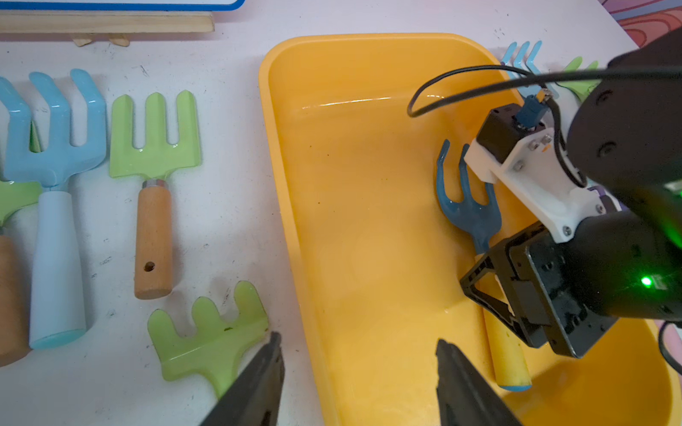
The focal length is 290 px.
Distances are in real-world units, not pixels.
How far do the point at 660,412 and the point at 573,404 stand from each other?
52 millimetres

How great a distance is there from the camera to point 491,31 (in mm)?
431

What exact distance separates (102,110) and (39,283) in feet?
0.489

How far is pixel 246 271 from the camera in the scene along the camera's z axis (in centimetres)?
24.3

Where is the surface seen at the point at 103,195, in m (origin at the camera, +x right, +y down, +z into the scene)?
(-0.194, -0.014, 0.247)

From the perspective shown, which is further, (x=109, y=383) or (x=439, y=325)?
(x=439, y=325)

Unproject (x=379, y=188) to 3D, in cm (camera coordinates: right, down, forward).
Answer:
(4.0, -2.4, 28.8)

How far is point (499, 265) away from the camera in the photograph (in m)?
0.195

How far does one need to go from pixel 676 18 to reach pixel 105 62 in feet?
2.916

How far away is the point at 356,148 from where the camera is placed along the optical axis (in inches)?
11.88

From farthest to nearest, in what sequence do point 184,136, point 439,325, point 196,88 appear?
point 196,88 > point 184,136 > point 439,325

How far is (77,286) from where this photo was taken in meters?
0.211

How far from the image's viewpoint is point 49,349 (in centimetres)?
20.7

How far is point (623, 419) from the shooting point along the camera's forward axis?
20.7 centimetres

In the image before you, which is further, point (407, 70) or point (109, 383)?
point (407, 70)

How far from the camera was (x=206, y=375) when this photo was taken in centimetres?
21.2

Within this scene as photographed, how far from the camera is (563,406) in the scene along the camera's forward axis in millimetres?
231

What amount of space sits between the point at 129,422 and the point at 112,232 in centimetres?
12.7

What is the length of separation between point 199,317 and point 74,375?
8.2 cm

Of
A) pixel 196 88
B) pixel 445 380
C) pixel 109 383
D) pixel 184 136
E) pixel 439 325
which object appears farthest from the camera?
pixel 196 88

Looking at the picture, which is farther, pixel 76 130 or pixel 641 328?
pixel 76 130

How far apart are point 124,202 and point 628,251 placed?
34.4cm

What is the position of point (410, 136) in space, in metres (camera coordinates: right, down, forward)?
(0.080, -0.082, 0.319)
